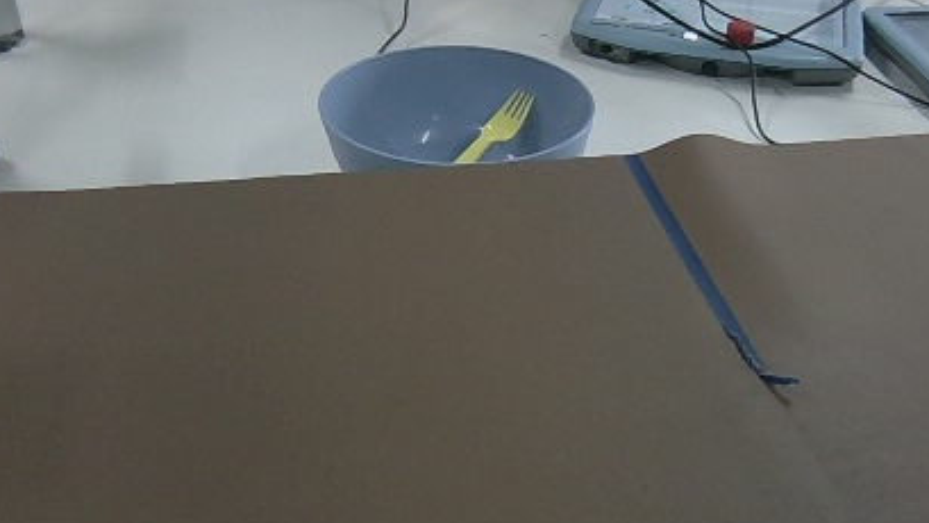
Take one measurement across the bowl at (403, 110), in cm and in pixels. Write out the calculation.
Real size ~ 19.6 cm
Edge pixels: (321, 114), (591, 96)
Size in the image = sqrt((591 - 321)**2 + (114 - 96)**2) = 271 px
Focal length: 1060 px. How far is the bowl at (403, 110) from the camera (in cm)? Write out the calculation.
Distance from the camera = focal length * real size / size in the image = 1060 * 19.6 / 271 = 76.7 cm
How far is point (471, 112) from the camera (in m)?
0.829
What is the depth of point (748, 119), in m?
0.978
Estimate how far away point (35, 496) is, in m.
0.428
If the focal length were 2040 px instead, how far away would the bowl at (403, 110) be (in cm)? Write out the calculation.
Distance from the camera = focal length * real size / size in the image = 2040 * 19.6 / 271 = 147.5 cm
